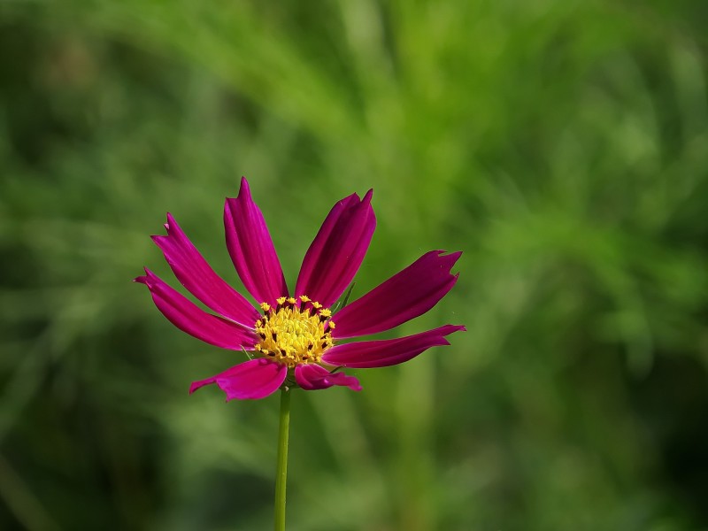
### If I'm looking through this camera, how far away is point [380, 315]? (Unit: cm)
29.4 centimetres

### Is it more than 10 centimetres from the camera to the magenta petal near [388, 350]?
Yes

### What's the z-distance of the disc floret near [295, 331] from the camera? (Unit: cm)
32.2 centimetres

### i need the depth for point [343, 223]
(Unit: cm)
30.1 centimetres

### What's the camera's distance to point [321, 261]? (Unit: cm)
30.7 centimetres

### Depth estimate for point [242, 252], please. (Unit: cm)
30.5 centimetres

